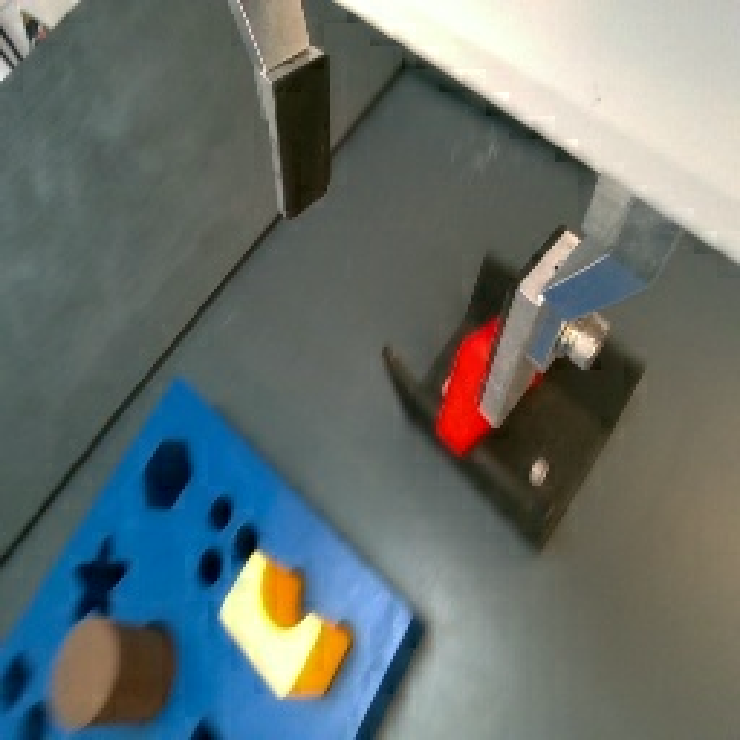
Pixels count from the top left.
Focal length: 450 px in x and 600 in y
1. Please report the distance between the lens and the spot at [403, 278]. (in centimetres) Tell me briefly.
The depth is 39.2 cm.
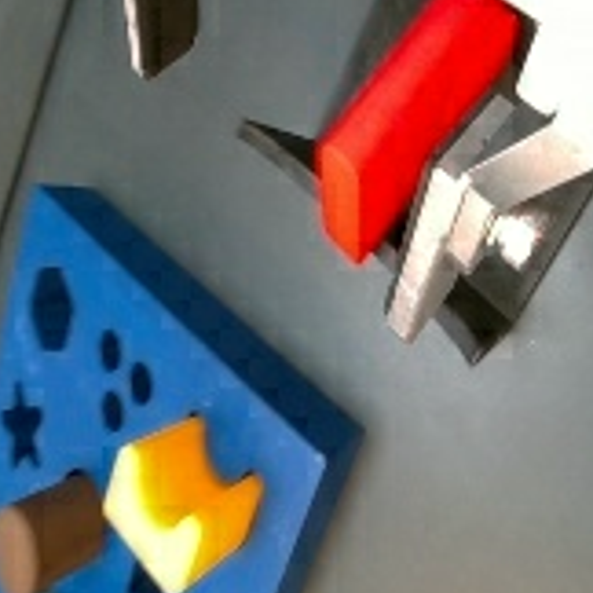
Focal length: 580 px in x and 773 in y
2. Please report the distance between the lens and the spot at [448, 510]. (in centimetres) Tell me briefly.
The depth is 28.9 cm.
